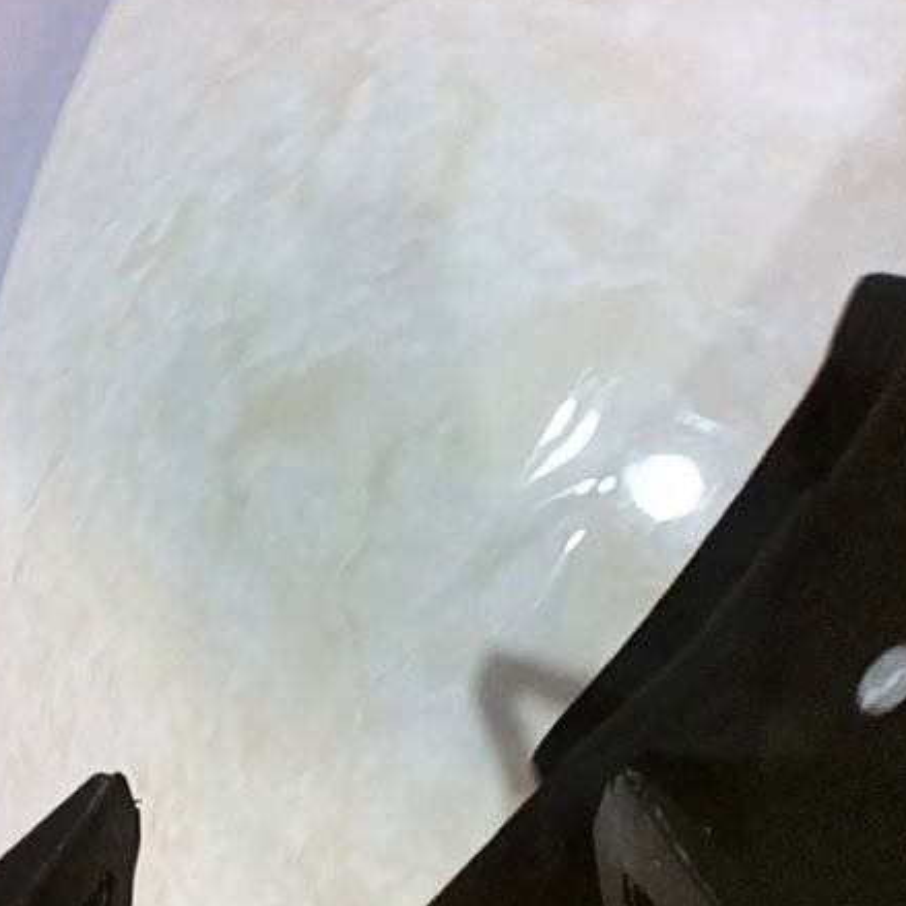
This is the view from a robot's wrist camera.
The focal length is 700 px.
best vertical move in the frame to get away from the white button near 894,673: down
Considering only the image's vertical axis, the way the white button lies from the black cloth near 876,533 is down.
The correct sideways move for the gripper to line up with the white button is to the right.
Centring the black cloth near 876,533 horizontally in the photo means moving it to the left.
